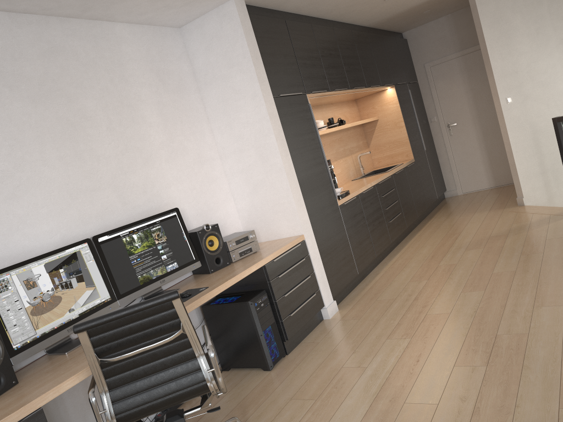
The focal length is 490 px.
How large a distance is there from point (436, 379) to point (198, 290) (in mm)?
1513

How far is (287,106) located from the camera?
13.7 feet

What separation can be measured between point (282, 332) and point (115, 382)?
5.12 ft

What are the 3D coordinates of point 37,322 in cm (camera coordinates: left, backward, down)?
(126, -252, 58)

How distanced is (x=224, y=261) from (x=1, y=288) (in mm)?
1550

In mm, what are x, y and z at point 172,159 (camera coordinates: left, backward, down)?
(843, -3784, -403)

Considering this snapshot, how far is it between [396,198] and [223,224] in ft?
8.58

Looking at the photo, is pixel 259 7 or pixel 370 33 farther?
pixel 370 33

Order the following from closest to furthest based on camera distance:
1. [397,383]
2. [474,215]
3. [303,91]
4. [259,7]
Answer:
1. [397,383]
2. [259,7]
3. [303,91]
4. [474,215]

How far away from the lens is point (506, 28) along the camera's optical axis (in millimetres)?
5708

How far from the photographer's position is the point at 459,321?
331cm

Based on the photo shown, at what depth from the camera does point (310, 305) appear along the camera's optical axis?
3.91m

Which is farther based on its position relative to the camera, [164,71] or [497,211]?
[497,211]

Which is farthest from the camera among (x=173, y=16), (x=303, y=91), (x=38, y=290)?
(x=303, y=91)

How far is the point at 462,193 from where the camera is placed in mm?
7773

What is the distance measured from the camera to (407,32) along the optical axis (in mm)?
7582

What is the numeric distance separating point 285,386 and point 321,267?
1.25 metres

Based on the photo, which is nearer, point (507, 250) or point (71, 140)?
point (71, 140)

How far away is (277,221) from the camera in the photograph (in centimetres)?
412

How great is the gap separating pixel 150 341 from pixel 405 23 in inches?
243

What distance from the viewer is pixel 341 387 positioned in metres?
2.91

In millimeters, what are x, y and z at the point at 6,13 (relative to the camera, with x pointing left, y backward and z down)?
(1627, -2882, -1168)

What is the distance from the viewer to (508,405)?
7.50 feet
